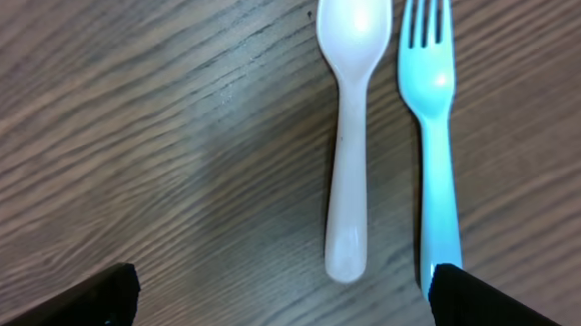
How far does point [564, 94] sit from point [432, 262] (cm)?

10.4 centimeters.

What distance separates point [230, 66] from the camera (cm)?

15.6 centimeters.

How far is point [250, 293] from me, looking through this camera (cm)?

18.5 centimeters.

Check whether the distance from the camera to point [206, 175] exceeds 30 centimeters.

No.

Tell me how far into the scene point [564, 94] sits, measured from the camera. [cm]

16.0 centimeters.

